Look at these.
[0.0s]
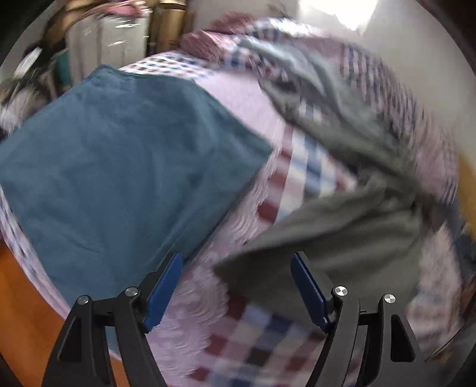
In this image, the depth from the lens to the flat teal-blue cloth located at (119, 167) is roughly 5.4 inches.
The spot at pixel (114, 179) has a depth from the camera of 5.2 inches.
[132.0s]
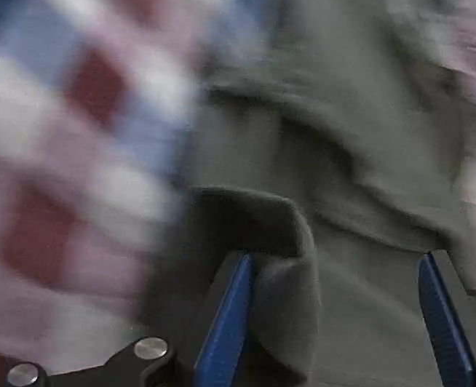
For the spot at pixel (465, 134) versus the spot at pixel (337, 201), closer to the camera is the spot at pixel (337, 201).
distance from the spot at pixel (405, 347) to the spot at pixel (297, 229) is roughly 5.4 inches
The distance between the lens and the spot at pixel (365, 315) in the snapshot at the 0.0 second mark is 2.2 inches.
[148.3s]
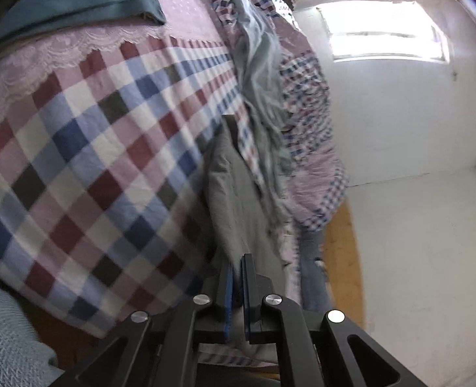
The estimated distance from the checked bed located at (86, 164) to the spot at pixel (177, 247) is 4.7 inches.
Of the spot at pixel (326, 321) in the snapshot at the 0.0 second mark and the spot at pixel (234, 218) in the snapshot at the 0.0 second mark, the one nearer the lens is the spot at pixel (326, 321) in the snapshot at the 0.0 second mark.
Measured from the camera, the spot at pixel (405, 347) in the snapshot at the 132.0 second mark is 9.2 inches away.
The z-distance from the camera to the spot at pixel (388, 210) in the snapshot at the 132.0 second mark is 10.1 inches.
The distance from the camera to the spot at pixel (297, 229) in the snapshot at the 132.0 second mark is 5.8 inches.
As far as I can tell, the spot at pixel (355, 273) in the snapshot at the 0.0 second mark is 6.3 inches from the camera.
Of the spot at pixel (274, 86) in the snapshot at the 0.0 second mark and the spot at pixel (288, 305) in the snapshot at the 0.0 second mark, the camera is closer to the spot at pixel (288, 305) in the snapshot at the 0.0 second mark.
